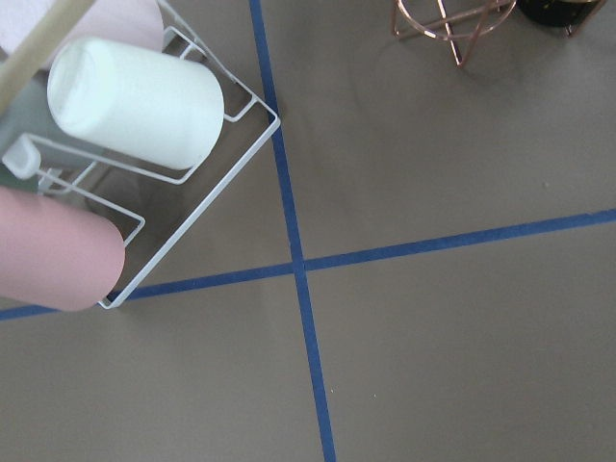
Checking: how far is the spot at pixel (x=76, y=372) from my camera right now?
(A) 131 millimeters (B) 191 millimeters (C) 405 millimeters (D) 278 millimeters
C

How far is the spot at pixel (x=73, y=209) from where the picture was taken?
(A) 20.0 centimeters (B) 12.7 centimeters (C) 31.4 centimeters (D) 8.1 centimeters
C

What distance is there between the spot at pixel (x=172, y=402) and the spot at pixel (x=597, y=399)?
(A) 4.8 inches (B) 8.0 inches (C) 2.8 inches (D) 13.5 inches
D

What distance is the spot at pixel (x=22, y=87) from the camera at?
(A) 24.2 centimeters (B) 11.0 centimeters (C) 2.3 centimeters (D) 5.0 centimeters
A

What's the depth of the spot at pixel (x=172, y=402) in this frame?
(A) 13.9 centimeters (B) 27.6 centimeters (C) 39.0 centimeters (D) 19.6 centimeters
C

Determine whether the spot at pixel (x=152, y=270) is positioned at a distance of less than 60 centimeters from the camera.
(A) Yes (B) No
A

